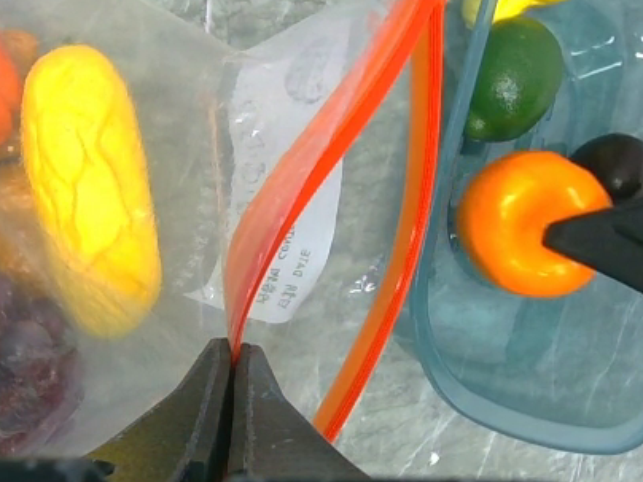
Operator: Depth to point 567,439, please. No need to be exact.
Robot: 0.43 m
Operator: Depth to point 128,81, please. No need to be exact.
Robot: 0.32 m
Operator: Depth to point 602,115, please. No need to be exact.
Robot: 0.51 m
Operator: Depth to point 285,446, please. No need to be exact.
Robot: 0.08 m
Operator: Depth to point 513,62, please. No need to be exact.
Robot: 0.38 m
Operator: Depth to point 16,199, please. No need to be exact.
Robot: 0.25 m
